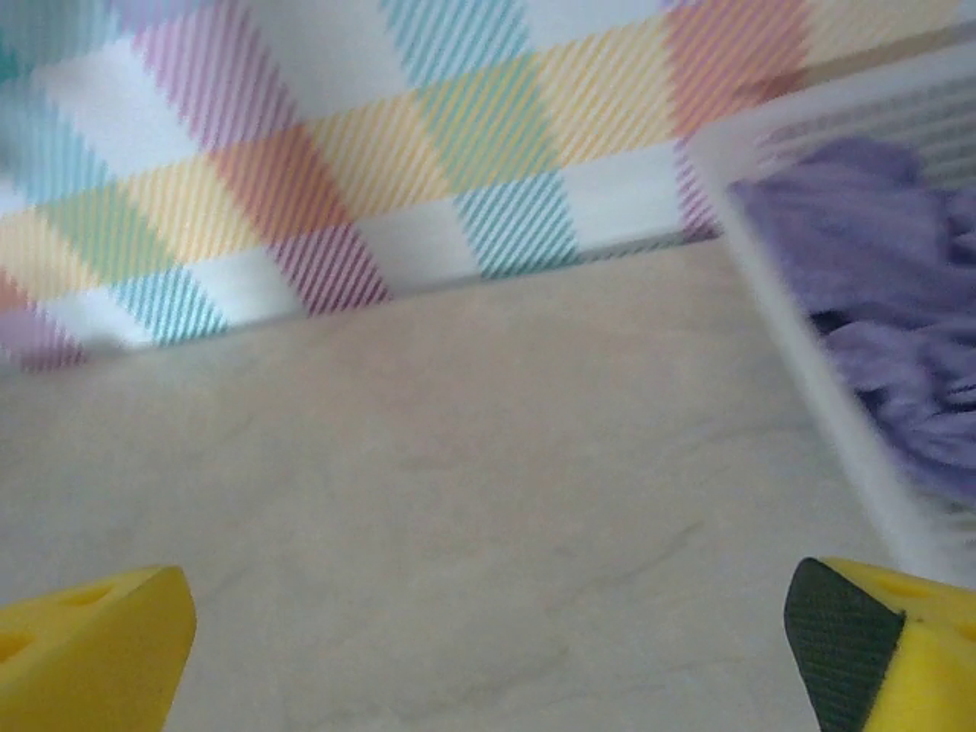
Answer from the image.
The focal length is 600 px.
The gap from the gripper tips to the basket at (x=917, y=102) is around 44 cm.
Along where the gripper points, the separation between its tips and the cloth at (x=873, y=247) is 25 cm.
In this image, the cloth sits on the gripper's right.
